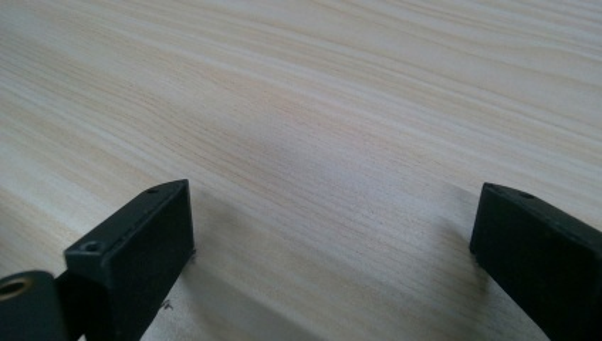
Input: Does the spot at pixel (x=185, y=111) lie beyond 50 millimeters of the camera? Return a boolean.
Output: True
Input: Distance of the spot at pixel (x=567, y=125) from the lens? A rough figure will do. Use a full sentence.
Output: From where the picture was taken, the spot at pixel (x=567, y=125) is about 124 millimeters away.
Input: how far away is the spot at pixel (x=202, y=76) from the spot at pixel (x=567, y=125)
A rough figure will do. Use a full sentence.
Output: Measured point to point, the spot at pixel (x=567, y=125) and the spot at pixel (x=202, y=76) are 153 millimeters apart.
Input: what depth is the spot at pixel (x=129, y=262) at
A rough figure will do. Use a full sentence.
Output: From where the picture was taken, the spot at pixel (x=129, y=262) is about 58 millimeters away.
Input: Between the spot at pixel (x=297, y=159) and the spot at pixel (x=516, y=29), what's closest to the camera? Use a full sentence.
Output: Between the spot at pixel (x=516, y=29) and the spot at pixel (x=297, y=159), the nearer to the camera turns out to be the spot at pixel (x=297, y=159).
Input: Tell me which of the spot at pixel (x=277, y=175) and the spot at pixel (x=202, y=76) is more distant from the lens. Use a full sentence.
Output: For the spot at pixel (x=277, y=175) versus the spot at pixel (x=202, y=76), the deeper object is the spot at pixel (x=202, y=76).
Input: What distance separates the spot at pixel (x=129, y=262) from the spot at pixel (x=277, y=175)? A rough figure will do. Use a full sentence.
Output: Measured in 3D, the distance from the spot at pixel (x=129, y=262) to the spot at pixel (x=277, y=175) is 62 millimeters.
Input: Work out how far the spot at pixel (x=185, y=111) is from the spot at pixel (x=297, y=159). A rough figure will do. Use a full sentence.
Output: Between the spot at pixel (x=185, y=111) and the spot at pixel (x=297, y=159), the distance is 51 millimeters.
